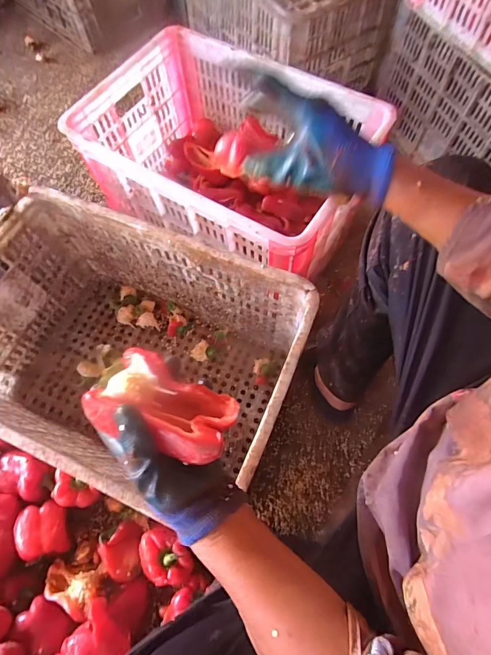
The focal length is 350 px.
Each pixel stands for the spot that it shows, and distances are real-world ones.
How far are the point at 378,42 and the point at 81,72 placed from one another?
90.3 cm

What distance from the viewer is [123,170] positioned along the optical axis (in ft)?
2.015

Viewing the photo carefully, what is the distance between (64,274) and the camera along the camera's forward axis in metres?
0.726

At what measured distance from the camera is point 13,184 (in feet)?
3.020

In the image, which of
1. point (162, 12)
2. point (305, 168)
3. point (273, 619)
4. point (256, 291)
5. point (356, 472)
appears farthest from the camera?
point (162, 12)

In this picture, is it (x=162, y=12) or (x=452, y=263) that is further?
(x=162, y=12)

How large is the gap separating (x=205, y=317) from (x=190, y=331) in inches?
1.77

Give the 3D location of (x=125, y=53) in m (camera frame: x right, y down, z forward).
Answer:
(-0.406, -0.924, 1.189)

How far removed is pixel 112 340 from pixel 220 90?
0.616 m

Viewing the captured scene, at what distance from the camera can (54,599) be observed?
54.7 cm

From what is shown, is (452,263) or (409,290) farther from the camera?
(409,290)

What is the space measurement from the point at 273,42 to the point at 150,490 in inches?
37.09

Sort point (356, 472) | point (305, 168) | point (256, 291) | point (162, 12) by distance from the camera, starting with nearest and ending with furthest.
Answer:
point (305, 168)
point (256, 291)
point (356, 472)
point (162, 12)

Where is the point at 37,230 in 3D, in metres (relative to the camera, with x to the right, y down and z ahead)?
(-0.368, -0.171, 0.625)

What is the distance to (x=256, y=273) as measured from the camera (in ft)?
1.710

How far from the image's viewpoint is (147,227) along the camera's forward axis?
54.2 cm

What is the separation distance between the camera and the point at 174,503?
301 millimetres

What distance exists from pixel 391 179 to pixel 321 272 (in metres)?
0.479

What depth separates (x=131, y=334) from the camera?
77.4 centimetres

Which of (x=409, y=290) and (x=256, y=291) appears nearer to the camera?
(x=409, y=290)

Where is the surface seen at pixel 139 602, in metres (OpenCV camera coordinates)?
(-0.176, 0.456, 0.586)

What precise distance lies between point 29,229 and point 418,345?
64.1 cm

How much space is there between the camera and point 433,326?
1.326ft
